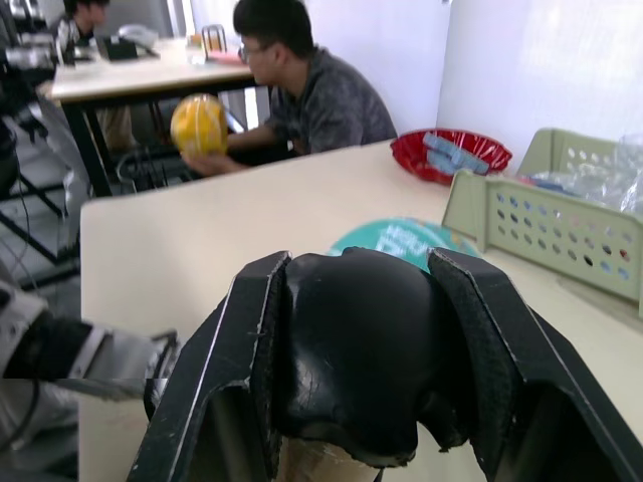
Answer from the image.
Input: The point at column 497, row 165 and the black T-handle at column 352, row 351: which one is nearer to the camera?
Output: the black T-handle at column 352, row 351
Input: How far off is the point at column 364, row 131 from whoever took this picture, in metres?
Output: 1.168m
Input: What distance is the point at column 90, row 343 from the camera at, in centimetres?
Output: 32.0cm
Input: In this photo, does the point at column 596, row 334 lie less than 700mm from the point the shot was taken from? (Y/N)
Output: Y
